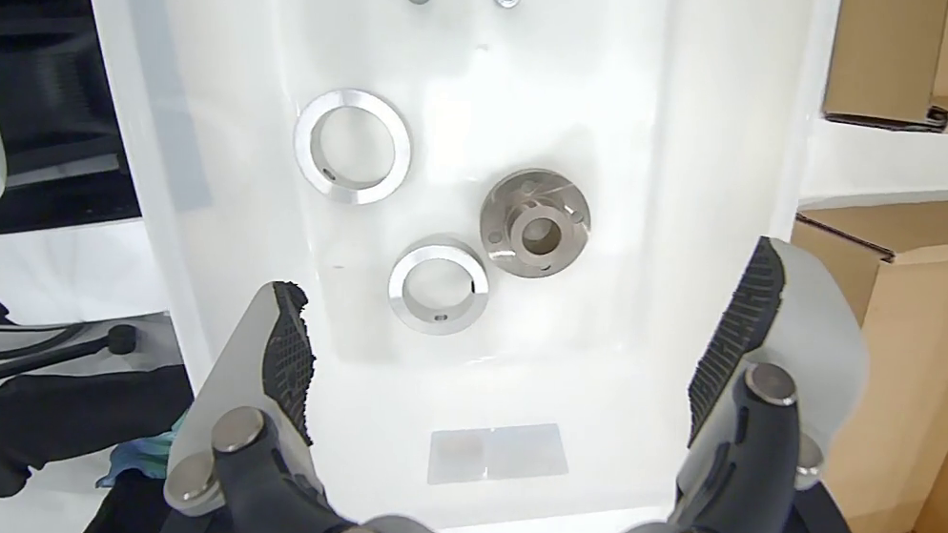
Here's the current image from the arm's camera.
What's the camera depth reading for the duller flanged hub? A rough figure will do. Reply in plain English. Close to 22 centimetres.
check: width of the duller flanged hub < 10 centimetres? yep
